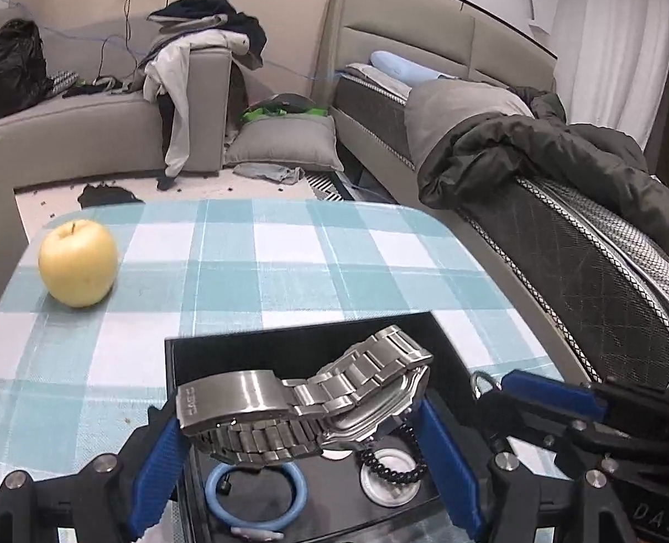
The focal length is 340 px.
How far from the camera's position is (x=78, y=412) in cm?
17.3

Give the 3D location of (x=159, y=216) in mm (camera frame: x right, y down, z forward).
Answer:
(-211, -72, 374)

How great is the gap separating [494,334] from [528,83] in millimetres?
2425

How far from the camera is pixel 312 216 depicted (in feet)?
1.449

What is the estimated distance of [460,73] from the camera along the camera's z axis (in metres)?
1.744

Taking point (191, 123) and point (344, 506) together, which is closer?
point (344, 506)

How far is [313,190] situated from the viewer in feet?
4.333

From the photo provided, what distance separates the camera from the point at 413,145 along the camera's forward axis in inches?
33.72

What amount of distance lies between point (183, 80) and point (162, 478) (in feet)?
3.953

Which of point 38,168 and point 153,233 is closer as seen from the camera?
point 153,233

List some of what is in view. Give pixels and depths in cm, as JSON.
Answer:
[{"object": "grey cushion", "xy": [282, 145], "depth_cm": 131.0}, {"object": "steel watch", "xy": [304, 401], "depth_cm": 9.6}, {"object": "bed", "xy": [581, 241], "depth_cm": 52.1}]

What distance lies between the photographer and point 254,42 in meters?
1.105

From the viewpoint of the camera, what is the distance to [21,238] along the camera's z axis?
11.97 inches

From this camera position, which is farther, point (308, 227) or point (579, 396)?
point (308, 227)

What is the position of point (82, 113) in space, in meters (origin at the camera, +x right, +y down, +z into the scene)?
(-0.865, -0.599, 0.864)

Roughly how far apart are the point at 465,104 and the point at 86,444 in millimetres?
985

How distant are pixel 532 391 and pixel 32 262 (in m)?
0.455

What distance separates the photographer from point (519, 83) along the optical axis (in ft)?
6.104
